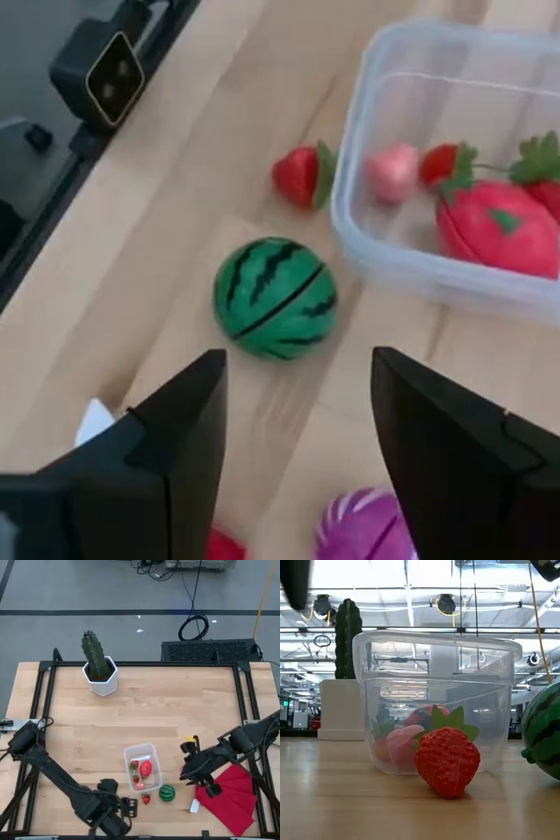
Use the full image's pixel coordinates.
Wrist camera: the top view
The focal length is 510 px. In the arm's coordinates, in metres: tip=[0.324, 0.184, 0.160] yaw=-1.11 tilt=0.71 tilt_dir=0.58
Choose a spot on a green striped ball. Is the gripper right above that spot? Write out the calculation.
Green striped ball: pixel (276, 296)
Where the gripper would land: (300, 424)
Gap right in the picture ≈ -0.009 m
Gap up in the picture ≈ 0.051 m
Picture right, in the arm's axes = (cos(yaw), sin(yaw)) = (cos(-1.11), sin(-1.11)) = (0.445, -0.896)
Picture up, in the arm's axes = (-sin(yaw), cos(yaw)) = (0.896, 0.445)
Move = gap right × picture right + gap up × picture up = -0.009 × (0.445, -0.896) + 0.051 × (0.896, 0.445) = (0.042, 0.031) m
New position = tip + move = (0.324, 0.184) + (0.042, 0.031) = (0.366, 0.215) m
Distance to move = √(0.042² + 0.031²) = 0.052 m
Lined up (within 0.02 m)? 0.052 ≥ 0.02, so no
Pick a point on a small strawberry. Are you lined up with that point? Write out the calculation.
Small strawberry: pixel (551, 168)
Where the gripper would land: (300, 424)
Gap right in the picture ≈ 0.136 m
Gap up in the picture ≈ 0.128 m
Picture right, in the arm's axes = (cos(yaw), sin(yaw)) = (cos(-1.11), sin(-1.11)) = (0.445, -0.896)
Picture up, in the arm's axes = (-sin(yaw), cos(yaw)) = (0.896, 0.445)
Move = gap right × picture right + gap up × picture up = 0.136 × (0.445, -0.896) + 0.128 × (0.896, 0.445) = (0.175, -0.065) m
New position = tip + move = (0.324, 0.184) + (0.175, -0.065) = (0.499, 0.119) m
Distance to move = √(0.175² + (-0.065)²) = 0.187 m
Lined up (within 0.02 m)? 0.187 ≥ 0.02, so no
